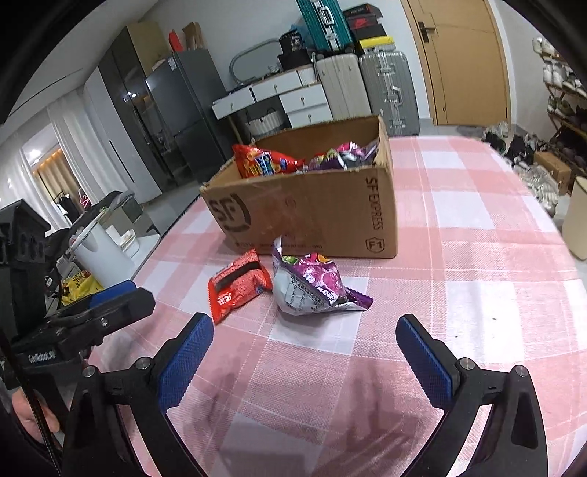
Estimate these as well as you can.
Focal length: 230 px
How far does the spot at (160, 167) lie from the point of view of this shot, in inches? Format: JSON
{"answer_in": 90.5}
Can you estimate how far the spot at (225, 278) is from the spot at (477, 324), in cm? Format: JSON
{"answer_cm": 24.5}
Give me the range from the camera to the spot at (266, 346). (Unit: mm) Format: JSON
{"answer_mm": 188}
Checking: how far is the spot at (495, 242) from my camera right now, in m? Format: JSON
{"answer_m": 0.175}
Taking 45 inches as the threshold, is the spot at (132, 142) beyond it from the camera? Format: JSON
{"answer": true}
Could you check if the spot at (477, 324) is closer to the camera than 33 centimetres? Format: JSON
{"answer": true}
